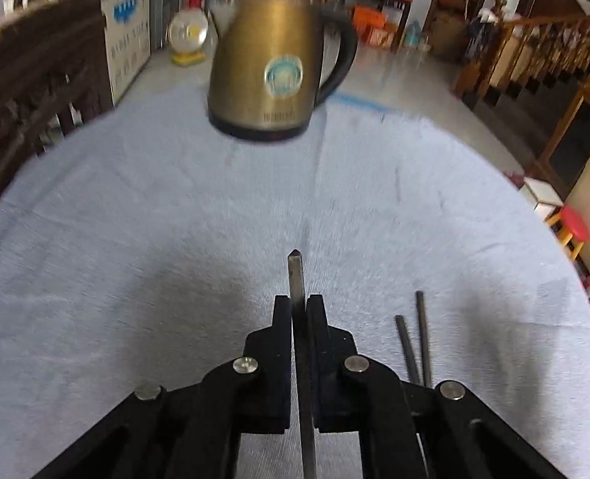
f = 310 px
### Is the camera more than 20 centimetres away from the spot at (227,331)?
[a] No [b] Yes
b

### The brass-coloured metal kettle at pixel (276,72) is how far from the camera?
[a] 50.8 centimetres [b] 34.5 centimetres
b

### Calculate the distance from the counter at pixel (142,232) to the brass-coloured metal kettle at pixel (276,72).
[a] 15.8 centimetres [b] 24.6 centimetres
b

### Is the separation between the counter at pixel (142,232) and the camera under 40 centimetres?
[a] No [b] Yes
b

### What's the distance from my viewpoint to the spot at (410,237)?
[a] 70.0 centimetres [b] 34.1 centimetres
b

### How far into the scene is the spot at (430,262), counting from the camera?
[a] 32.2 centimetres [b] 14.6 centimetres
a

